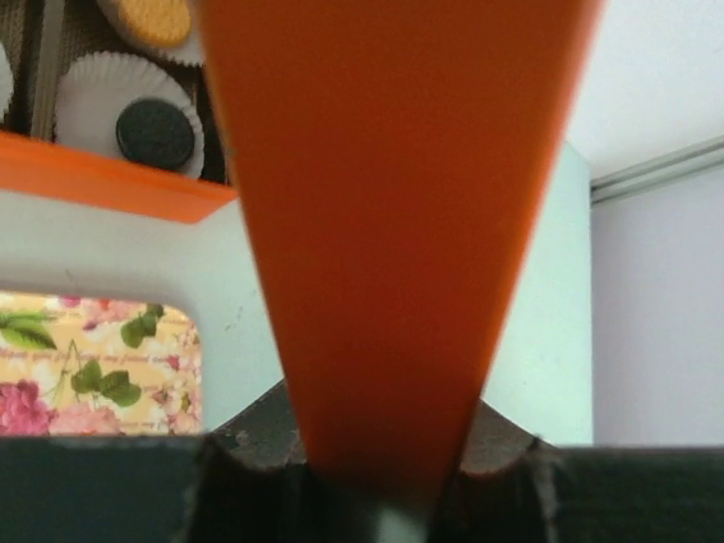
How far does the point at (82,171) lie from the point of view of this shot? I need it in millimeters. A rough figure will do. Say it as you would aloud. Answer: Two hundred sixty-eight millimetres
Now find how far the point at (231,304) is from the point at (635,290). I need it in millimeters. A rough figure will do. Say it as you would aloud. Answer: Five hundred eighty-one millimetres
If you measured straight from the point at (139,219) to the point at (619,96) with a ruler, what would you get? I need it in millimeters. A rough figure will do. Say it as you would aloud. Answer: Five hundred ninety-two millimetres
Please report the distance between the lens and the point at (127,293). I need it in millimeters. A rough figure will do. Say it as you would aloud. Answer: Three hundred twenty-two millimetres
nearer the camera? the point at (250,537) or the point at (231,304) Answer: The point at (250,537)
If you measured straight from the point at (127,293) to the point at (82,171) with a ruler, what would you get? I need it in millimeters. A rough figure will do. Say it as you would aloud. Answer: Eighty-one millimetres
Tell me the distance from the camera to the point at (635,290). I need it in millimeters. A rough figure will do. Say it as you would aloud. Answer: Seven hundred twenty-nine millimetres
